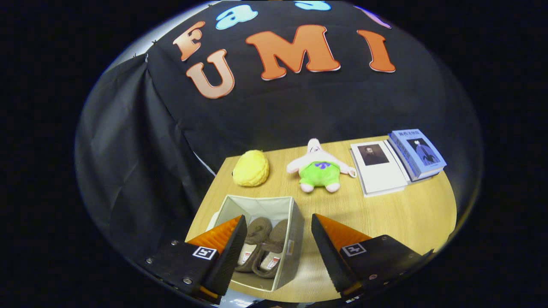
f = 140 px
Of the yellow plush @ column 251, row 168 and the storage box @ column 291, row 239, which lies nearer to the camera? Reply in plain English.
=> Looking at the yellow plush @ column 251, row 168 and the storage box @ column 291, row 239, the camera sits closer to the storage box.
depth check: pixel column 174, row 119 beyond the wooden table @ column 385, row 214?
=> Yes
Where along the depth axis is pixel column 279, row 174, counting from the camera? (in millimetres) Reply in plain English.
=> The distance from the camera to pixel column 279, row 174 is 587 millimetres.
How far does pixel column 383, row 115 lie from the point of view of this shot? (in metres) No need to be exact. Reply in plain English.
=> The camera sees pixel column 383, row 115 at a depth of 0.54 metres.
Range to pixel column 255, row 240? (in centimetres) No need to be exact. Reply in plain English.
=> The distance from the camera to pixel column 255, row 240 is 31 centimetres.
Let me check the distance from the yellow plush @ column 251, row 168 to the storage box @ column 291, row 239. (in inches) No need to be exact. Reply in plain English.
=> The distance from the yellow plush @ column 251, row 168 to the storage box @ column 291, row 239 is 13 inches.
